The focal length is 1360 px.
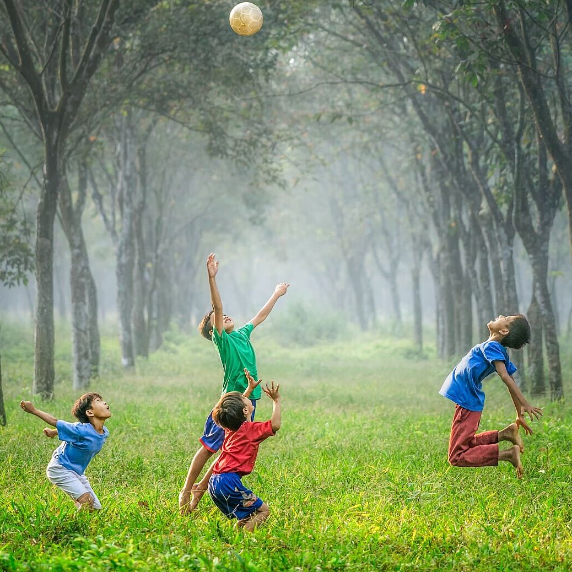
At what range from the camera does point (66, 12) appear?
20.0m

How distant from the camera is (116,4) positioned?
20.2 m

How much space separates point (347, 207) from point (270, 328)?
9.59 metres

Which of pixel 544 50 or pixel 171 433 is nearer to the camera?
pixel 171 433

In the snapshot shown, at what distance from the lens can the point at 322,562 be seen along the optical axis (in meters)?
8.71

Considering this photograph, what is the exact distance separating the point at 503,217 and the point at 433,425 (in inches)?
323

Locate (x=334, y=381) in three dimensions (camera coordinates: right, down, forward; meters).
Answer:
(1.19, 2.34, 33.18)

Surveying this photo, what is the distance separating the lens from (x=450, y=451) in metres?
12.9

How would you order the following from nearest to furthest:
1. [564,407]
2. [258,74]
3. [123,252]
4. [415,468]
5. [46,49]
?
[415,468], [564,407], [46,49], [258,74], [123,252]

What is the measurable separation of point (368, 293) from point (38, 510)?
6948cm

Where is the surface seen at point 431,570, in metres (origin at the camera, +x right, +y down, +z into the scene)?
(0.93, 1.82, 8.68)

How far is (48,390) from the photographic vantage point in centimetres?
2307

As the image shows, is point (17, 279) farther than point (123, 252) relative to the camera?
No

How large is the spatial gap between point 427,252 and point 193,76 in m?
26.3

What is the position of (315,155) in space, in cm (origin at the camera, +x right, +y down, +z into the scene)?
(77, -339, 3529)

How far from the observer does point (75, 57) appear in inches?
977

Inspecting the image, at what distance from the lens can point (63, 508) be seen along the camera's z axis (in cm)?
1047

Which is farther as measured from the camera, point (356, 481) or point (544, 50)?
point (544, 50)

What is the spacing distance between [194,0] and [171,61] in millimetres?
2642

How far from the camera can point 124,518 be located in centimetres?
1016

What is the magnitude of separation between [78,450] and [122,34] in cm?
1673

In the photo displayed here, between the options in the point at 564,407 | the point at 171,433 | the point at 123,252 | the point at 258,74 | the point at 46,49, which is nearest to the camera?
the point at 171,433

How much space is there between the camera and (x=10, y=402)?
2269cm
